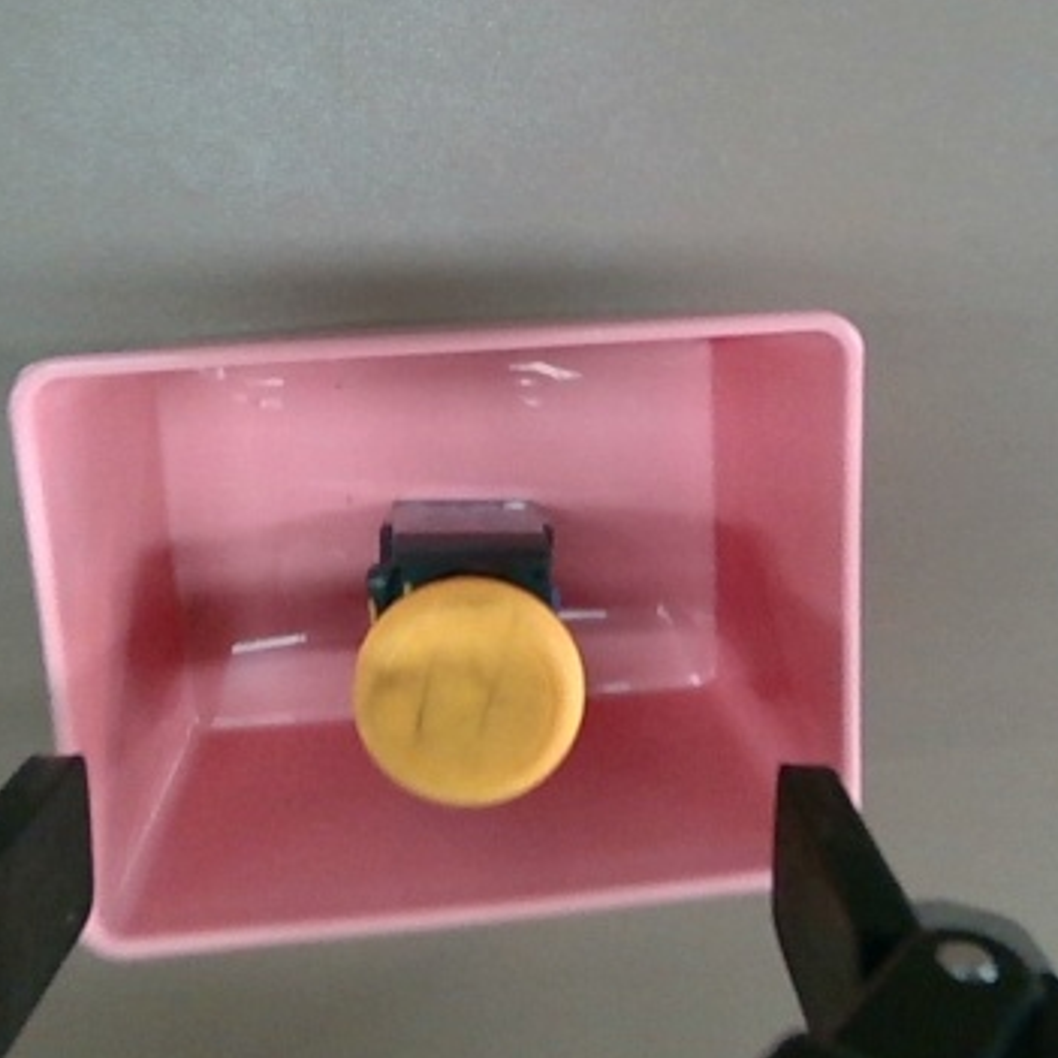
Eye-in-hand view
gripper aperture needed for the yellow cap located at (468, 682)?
Roughly 3.8 cm.
